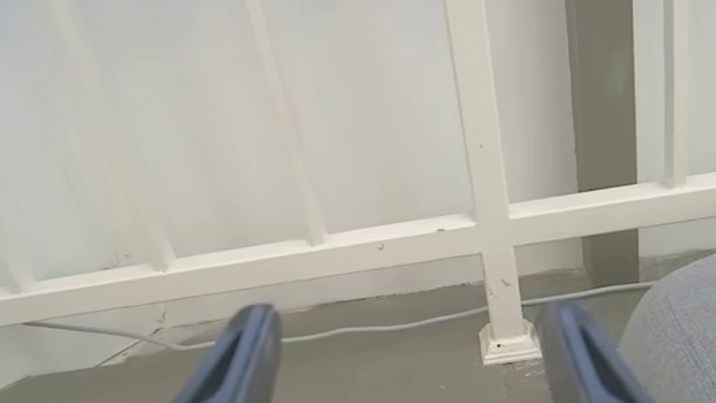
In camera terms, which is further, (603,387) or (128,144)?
(128,144)

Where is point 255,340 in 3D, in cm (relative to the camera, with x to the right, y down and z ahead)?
(-1.5, 2.1, 9.8)

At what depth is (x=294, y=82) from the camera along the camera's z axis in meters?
0.945

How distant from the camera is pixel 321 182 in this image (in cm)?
99.6

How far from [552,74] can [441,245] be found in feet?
1.121

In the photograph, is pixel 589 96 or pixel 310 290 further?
pixel 310 290

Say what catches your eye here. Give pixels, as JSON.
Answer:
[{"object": "cable", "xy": [388, 328]}]

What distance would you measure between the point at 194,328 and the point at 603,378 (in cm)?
101.9

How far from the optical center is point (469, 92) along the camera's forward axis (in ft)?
2.252

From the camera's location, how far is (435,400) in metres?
0.745

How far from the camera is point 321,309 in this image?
1006 mm

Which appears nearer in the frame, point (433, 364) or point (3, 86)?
point (433, 364)

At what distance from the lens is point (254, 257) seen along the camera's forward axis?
777 millimetres

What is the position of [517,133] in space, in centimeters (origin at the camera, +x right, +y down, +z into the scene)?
(23.4, -9.7, 96.4)

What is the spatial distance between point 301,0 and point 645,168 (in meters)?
0.521

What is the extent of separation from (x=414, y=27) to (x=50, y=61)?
1.654 ft

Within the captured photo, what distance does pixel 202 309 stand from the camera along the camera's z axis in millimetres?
1061

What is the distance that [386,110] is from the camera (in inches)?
37.50
